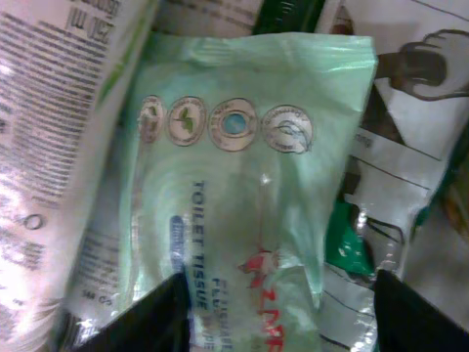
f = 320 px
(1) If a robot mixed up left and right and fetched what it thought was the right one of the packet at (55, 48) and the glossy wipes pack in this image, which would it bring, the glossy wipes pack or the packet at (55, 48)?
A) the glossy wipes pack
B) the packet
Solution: B
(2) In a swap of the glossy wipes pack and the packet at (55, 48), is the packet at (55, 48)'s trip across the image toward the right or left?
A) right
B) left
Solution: A
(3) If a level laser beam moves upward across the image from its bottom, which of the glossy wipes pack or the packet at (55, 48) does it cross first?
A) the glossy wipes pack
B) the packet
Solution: A
